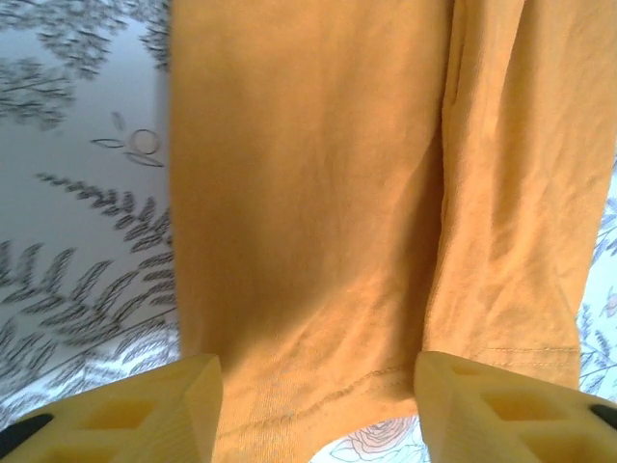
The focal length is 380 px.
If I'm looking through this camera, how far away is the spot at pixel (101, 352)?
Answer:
0.112 m.
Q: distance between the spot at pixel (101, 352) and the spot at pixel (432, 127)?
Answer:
0.131 m.
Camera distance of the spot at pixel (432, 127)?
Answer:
0.133 m.
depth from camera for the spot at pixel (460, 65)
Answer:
0.126 m.
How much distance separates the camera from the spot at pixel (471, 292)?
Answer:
0.142 m.
